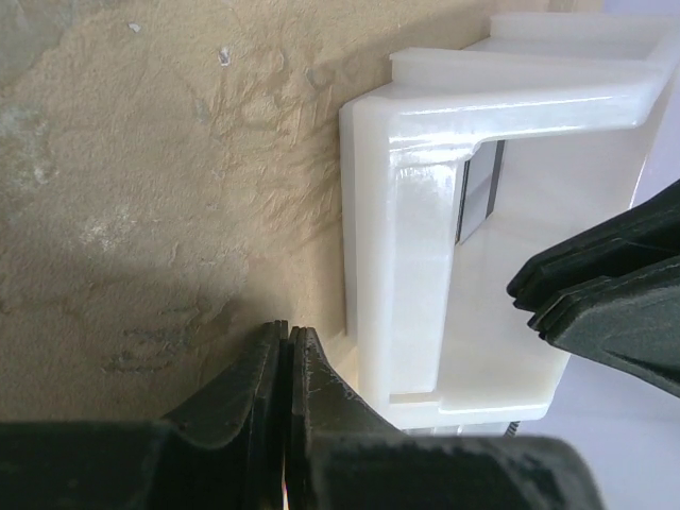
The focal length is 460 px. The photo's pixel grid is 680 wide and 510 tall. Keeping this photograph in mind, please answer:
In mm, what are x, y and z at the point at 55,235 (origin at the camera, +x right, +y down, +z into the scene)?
(-54, -4, 84)

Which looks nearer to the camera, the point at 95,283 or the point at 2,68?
the point at 2,68

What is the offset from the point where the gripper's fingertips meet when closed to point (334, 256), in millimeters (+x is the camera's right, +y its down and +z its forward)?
(14, -25, 22)

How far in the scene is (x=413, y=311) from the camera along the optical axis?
0.463ft

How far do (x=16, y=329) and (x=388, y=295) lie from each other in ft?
0.307

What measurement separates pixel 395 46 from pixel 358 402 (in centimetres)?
12.9

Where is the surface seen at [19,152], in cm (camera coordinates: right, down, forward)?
(-5.5, -1.8, 7.5)

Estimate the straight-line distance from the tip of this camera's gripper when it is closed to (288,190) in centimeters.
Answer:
4.6

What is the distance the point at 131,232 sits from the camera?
9.7 cm

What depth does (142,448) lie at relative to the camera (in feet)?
0.101

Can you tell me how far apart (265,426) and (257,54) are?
0.087 meters

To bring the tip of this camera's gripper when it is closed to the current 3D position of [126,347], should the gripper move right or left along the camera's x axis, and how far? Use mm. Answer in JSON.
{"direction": "left", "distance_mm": 34}

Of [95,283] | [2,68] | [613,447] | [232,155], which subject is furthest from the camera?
[613,447]

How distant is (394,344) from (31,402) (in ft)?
0.332

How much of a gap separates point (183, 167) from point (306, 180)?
47mm

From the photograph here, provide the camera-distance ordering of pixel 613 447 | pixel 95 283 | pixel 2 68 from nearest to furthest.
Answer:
pixel 2 68 → pixel 95 283 → pixel 613 447

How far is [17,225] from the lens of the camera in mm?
78

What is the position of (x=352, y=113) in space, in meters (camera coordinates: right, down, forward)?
(0.003, -0.040, 0.130)

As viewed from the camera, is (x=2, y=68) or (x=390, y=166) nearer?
(x=2, y=68)

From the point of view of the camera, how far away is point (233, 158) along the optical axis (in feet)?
0.378

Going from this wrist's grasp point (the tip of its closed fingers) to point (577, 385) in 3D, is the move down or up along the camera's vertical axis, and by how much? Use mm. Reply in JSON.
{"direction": "down", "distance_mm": 164}

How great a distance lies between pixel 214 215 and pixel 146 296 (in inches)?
1.04

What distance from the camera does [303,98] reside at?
13.1 centimetres

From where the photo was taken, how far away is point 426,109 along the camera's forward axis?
4.68 inches

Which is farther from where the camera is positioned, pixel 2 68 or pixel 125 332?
pixel 125 332

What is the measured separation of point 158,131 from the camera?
0.313 feet

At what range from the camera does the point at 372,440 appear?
0.033 metres
